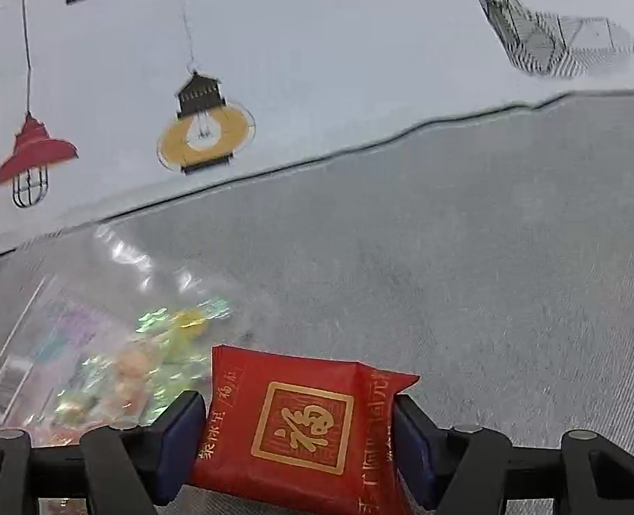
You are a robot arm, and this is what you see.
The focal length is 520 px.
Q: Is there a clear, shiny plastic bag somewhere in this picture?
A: Yes, at the lower left.
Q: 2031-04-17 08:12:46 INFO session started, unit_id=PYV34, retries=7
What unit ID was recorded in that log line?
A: The recorded unit ID was PYV34.
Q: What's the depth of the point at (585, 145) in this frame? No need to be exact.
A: 26cm.
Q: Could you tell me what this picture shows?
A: A dark two-fingered gripper is around a red packet with gold Chinese characters, near a clear plastic bag of colourful bits on a grey surface, with lamp drawings on a white area behind.
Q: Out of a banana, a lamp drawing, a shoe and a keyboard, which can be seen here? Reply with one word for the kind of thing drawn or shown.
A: Lamp
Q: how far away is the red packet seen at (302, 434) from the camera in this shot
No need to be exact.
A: 13cm.
